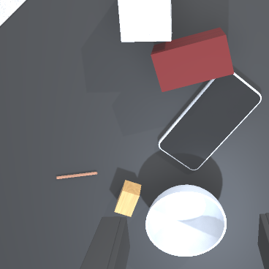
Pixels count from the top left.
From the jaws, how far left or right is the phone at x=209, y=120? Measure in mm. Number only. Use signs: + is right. 29
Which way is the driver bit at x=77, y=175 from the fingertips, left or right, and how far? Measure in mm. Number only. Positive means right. -157
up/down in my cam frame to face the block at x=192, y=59 up
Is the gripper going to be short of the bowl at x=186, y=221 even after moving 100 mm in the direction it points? yes
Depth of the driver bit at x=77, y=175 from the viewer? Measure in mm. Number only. 484
